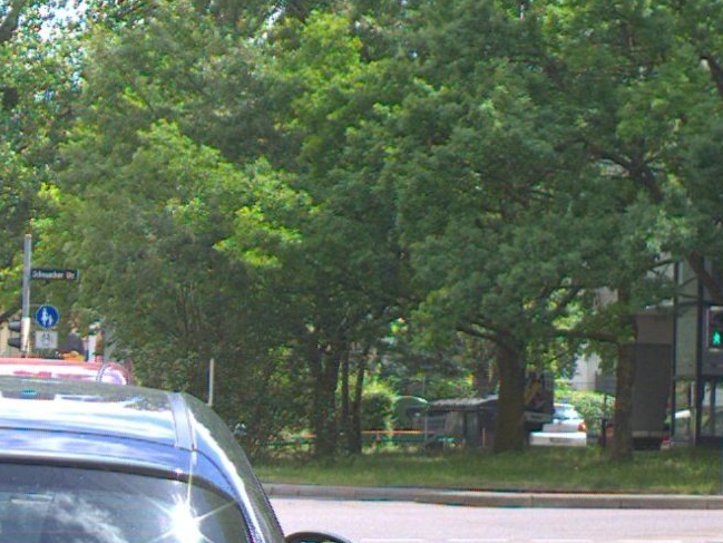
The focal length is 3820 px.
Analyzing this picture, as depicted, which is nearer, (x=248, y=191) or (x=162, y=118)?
(x=248, y=191)

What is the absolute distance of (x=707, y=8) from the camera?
57272mm

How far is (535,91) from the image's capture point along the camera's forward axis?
56.2 m

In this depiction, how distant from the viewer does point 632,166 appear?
64.7 metres

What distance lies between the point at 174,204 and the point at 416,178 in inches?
284

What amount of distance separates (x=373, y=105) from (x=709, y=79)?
33.6 ft

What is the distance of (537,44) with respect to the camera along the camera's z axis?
58269 mm

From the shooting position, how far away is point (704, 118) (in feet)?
210

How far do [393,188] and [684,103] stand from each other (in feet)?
26.9

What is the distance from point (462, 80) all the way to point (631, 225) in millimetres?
4074

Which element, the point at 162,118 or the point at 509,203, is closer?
the point at 509,203

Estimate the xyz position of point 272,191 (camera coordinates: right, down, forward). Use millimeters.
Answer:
(-1496, -1339, 64589)

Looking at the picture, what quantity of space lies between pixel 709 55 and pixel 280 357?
1601 centimetres

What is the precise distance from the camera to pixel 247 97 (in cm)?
7109

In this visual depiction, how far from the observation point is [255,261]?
68.3 metres

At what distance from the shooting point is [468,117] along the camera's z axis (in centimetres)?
6206

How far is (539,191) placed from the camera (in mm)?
67007

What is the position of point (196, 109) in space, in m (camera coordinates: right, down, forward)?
(-3.14, -3.06, 72.83)

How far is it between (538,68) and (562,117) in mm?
839

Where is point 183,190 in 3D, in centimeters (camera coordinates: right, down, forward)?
(-349, -159, 7512)
